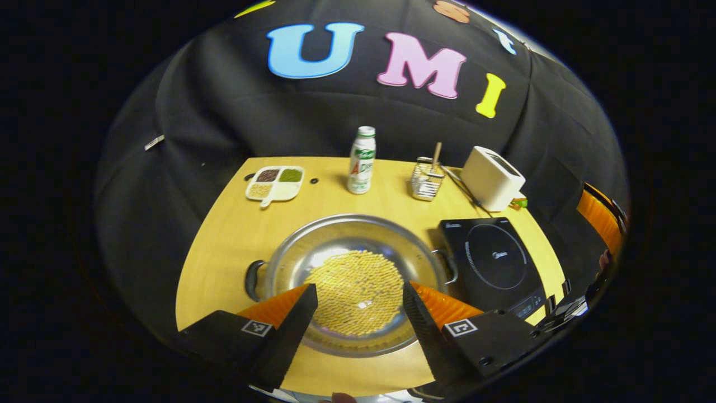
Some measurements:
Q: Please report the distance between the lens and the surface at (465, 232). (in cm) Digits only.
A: 33.9
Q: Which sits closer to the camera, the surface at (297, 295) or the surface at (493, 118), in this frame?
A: surface at (297, 295)
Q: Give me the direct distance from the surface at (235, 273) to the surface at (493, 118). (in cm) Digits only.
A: 113.8
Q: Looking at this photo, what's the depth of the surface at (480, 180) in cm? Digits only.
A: 49.8
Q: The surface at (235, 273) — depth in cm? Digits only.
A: 26.7
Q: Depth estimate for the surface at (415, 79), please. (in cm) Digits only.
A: 46.3
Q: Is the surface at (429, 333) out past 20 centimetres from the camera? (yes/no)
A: No
